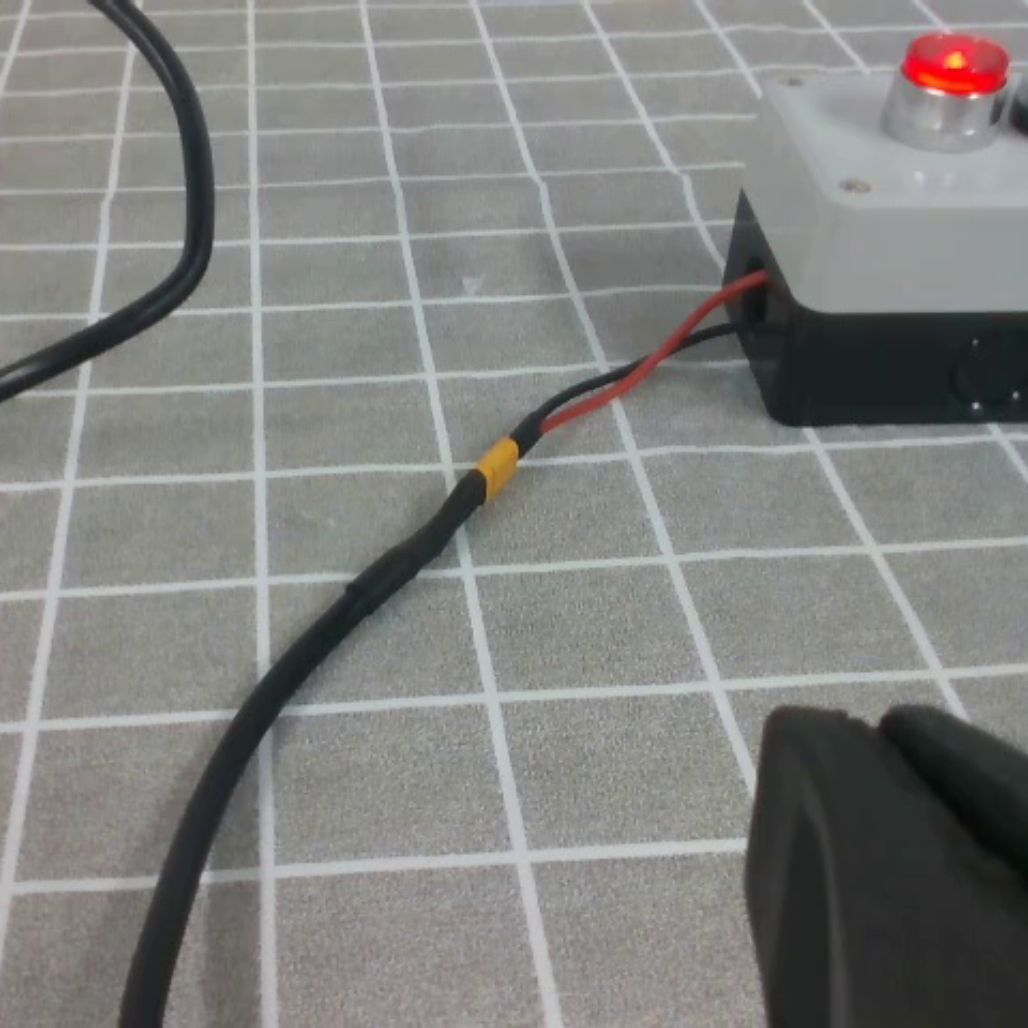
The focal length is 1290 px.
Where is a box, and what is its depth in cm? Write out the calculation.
Position in the image: (904, 234)
Endpoints: (889, 80), (889, 422)
Size in pixels = 422 - 80 = 342 px
True size ~ 8.5 cm
Distance from the camera = focal length * true size / size in pixels = 1290 * 8.5 / 342 = 32.1 cm
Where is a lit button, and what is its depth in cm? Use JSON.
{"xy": [956, 71], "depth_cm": 30.8}
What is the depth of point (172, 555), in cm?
31.0
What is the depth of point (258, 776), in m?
0.262
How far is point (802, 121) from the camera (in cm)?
33.0
